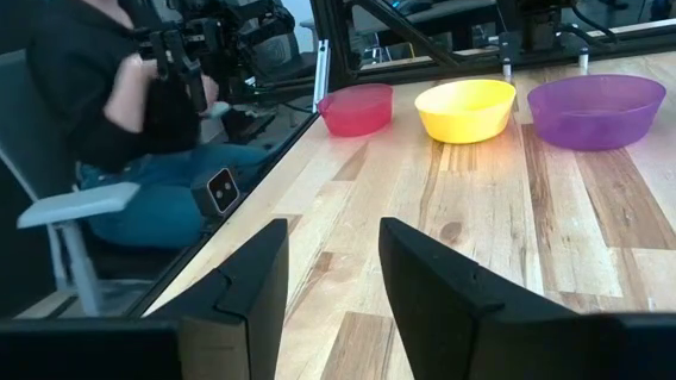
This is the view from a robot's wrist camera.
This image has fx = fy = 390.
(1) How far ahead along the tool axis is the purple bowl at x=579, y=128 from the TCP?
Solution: 11.3 inches.
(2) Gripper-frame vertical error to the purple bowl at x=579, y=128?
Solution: Down 1.7 inches.
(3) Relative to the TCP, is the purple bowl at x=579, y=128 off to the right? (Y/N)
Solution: Y.
